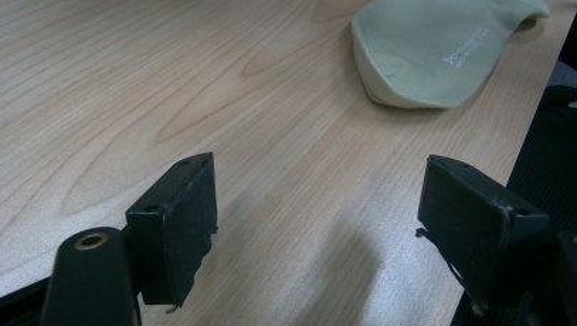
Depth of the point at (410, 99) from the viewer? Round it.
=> ~13cm
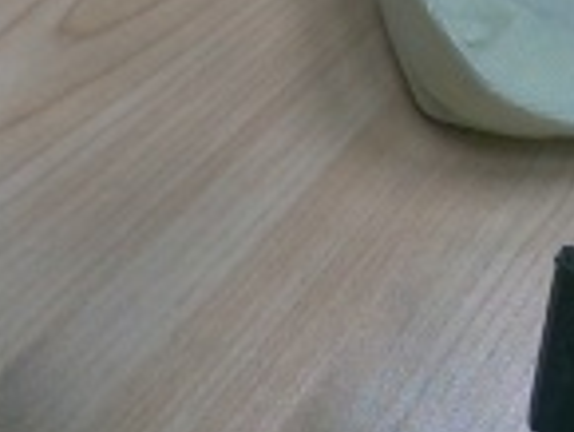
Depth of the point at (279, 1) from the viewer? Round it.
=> ~16cm
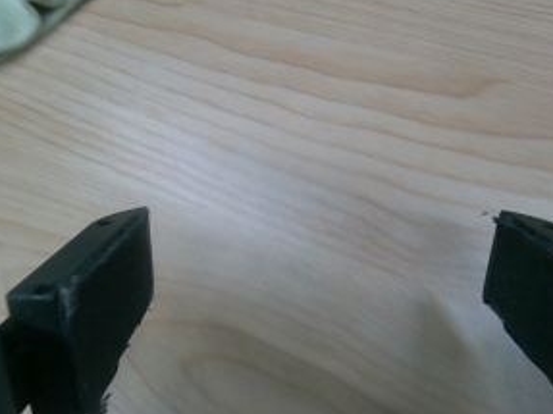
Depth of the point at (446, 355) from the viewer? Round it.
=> ~11cm
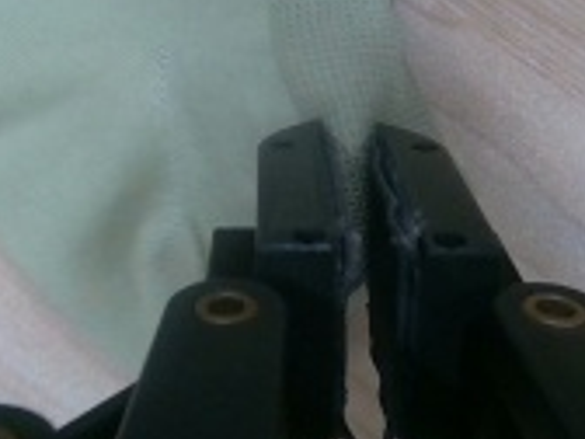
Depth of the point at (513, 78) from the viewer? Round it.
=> ~15cm
